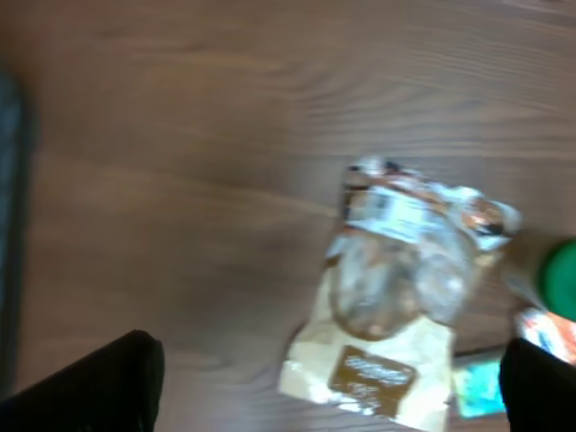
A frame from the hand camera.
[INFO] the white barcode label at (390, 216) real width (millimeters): 39
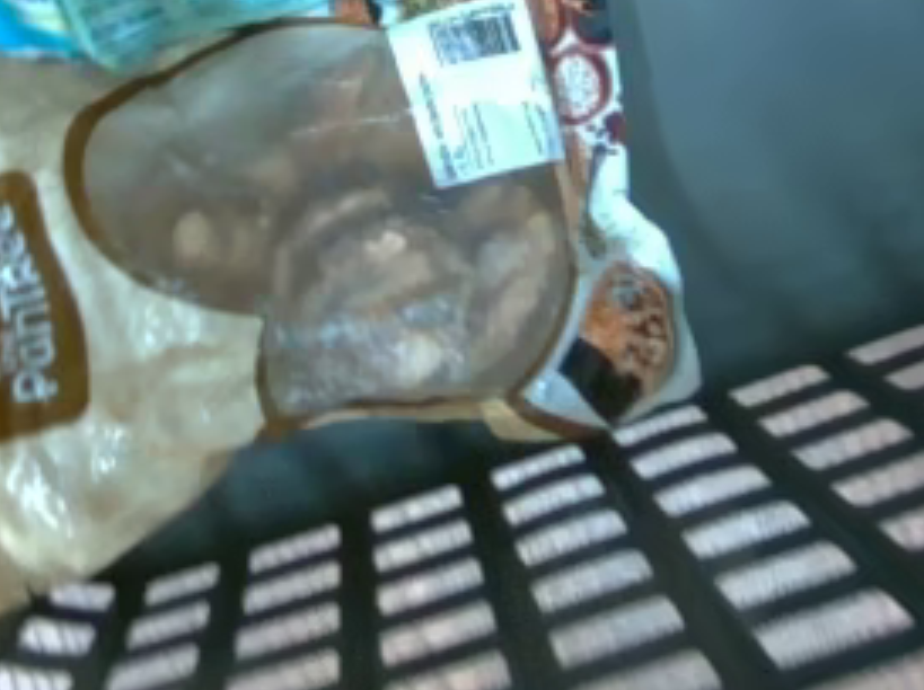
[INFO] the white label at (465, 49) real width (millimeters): 36
